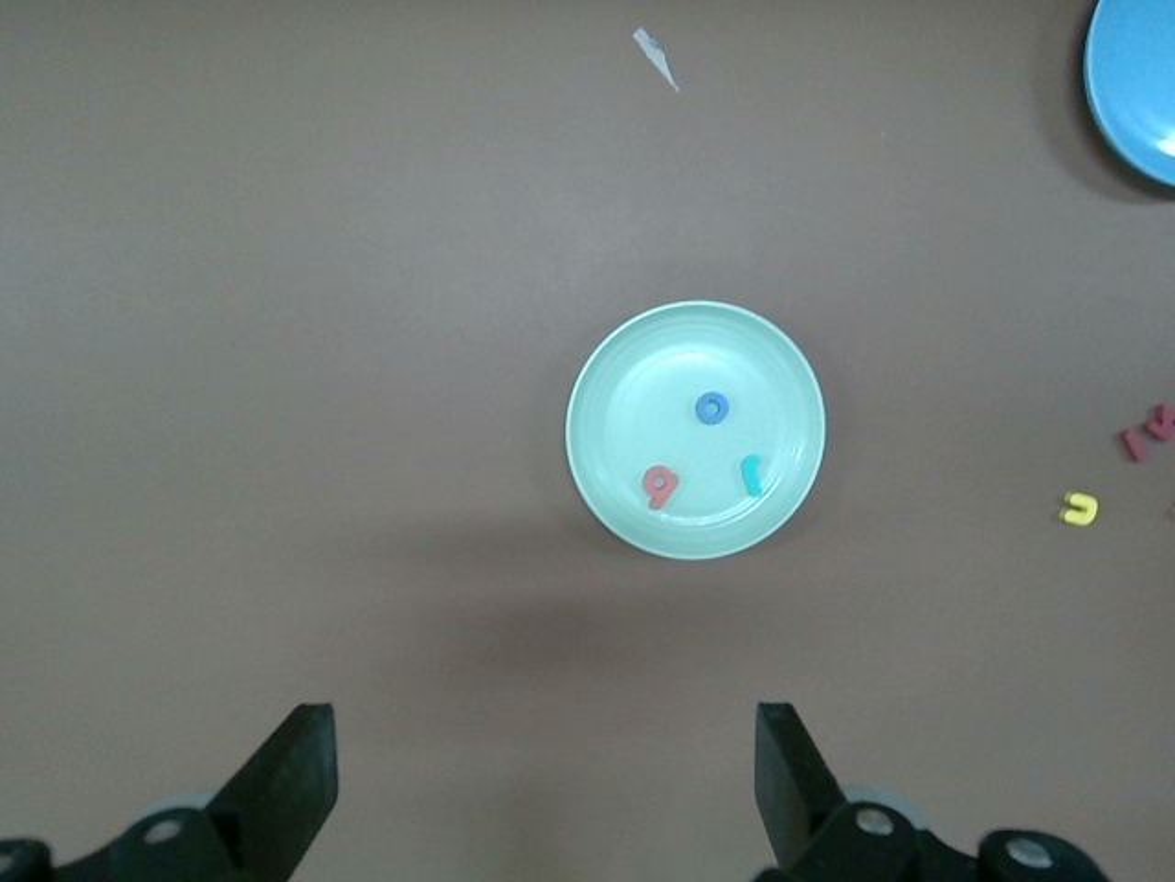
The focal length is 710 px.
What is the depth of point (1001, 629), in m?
0.587
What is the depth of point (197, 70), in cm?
52.9
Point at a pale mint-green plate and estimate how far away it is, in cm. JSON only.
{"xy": [740, 449], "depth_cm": 56.3}
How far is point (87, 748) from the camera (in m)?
0.593
